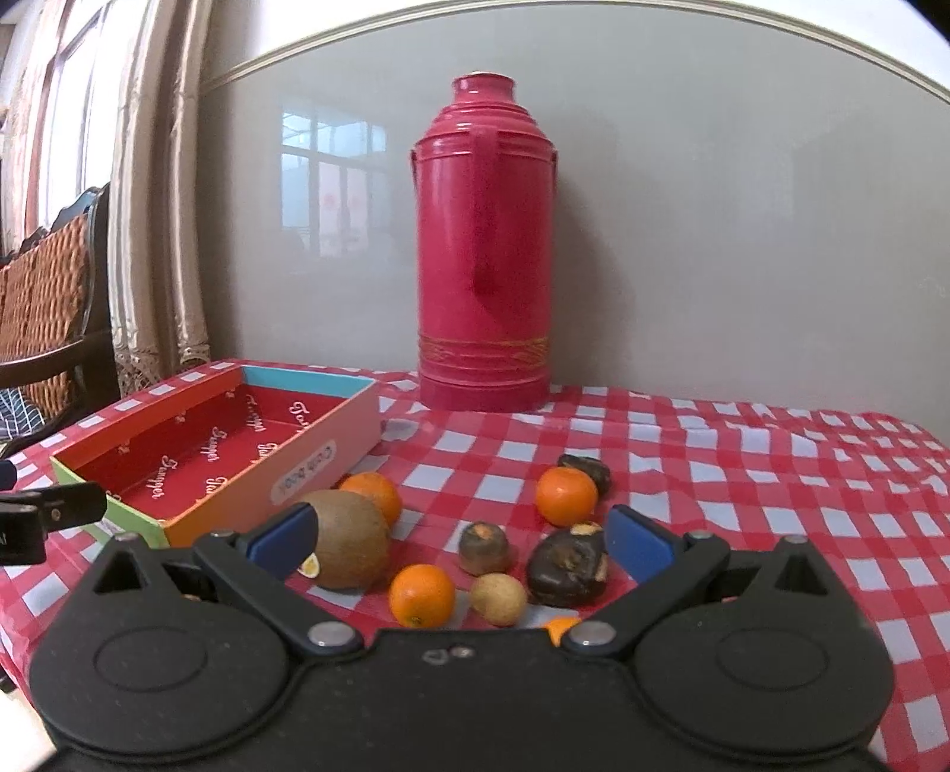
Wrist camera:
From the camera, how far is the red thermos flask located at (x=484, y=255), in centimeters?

about 37.1 centimeters

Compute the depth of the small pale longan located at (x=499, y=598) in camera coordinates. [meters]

about 0.192 meters

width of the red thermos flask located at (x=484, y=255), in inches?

about 5.5 inches

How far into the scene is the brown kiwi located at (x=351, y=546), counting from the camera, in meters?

about 0.209 meters

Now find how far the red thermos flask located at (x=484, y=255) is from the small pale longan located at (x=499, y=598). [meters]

about 0.284 meters

